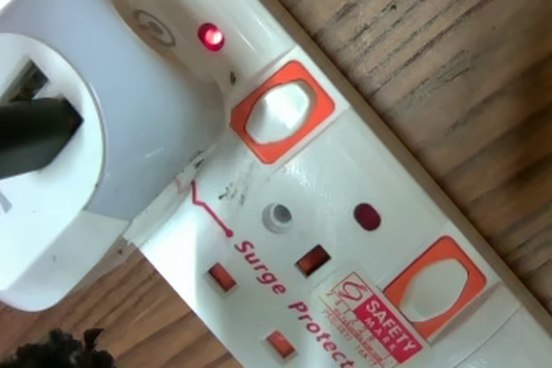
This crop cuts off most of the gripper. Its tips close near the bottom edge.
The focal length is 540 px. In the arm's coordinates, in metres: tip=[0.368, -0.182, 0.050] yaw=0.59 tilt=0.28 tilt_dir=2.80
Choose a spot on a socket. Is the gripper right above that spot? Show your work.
Socket: at (330, 269)
Where the gripper would land: (381, 287)
Gap right in the picture ≈ -0.012 m
Gap up in the picture ≈ 0.003 m
Picture right, in the arm's axes = (cos(yaw), sin(yaw)) = (cos(0.59), sin(0.59)) = (0.831, 0.556)
Picture up, in the arm's axes = (-sin(yaw), cos(yaw)) = (-0.556, 0.831)
Move = gap right × picture right + gap up × picture up = -0.012 × (0.831, 0.556) + 0.003 × (-0.556, 0.831) = (-0.012, -0.004) m
Goal = tip + move = (0.368, -0.182) + (-0.012, -0.004) = (0.356, -0.186) m
Distance to move = √((-0.012)² + (-0.004)²) = 0.013 m
Lined up (within 0.02 m)? 0.013 < 0.02, so yes
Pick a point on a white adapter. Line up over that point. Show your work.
White adapter: at (58, 169)
Where the gripper would land: (381, 287)
Gap right in the picture ≈ -0.053 m
Gap up in the picture ≈ 0.033 m
Picture right, in the arm's axes = (cos(yaw), sin(yaw)) = (cos(0.59), sin(0.59)) = (0.831, 0.556)
Picture up, in the arm's axes = (-sin(yaw), cos(yaw)) = (-0.556, 0.831)
Move = gap right × picture right + gap up × picture up = -0.053 × (0.831, 0.556) + 0.033 × (-0.556, 0.831) = (-0.062, -0.002) m
Goal = tip + move = (0.368, -0.182) + (-0.062, -0.002) = (0.306, -0.184) m
Distance to move = √((-0.062)² + (-0.002)²) = 0.062 m
Lined up to begin with (within 0.02 m)? 0.062 ≥ 0.02, so no
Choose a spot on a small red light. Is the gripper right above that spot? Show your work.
Small red light: at (213, 37)
Where the gripper would land: (381, 287)
Gap right in the picture ≈ -0.040 m
Gap up in the picture ≈ 0.058 m
Picture right, in the arm's axes = (cos(yaw), sin(yaw)) = (cos(0.59), sin(0.59)) = (0.831, 0.556)
Picture up, in the arm's axes = (-sin(yaw), cos(yaw)) = (-0.556, 0.831)
Move = gap right × picture right + gap up × picture up = -0.040 × (0.831, 0.556) + 0.058 × (-0.556, 0.831) = (-0.065, 0.026) m
Goal = tip + move = (0.368, -0.182) + (-0.065, 0.026) = (0.303, -0.156) m
Distance to move = √((-0.065)² + 0.026²) = 0.070 m
Lined up (within 0.02 m)? 0.070 ≥ 0.02, so no
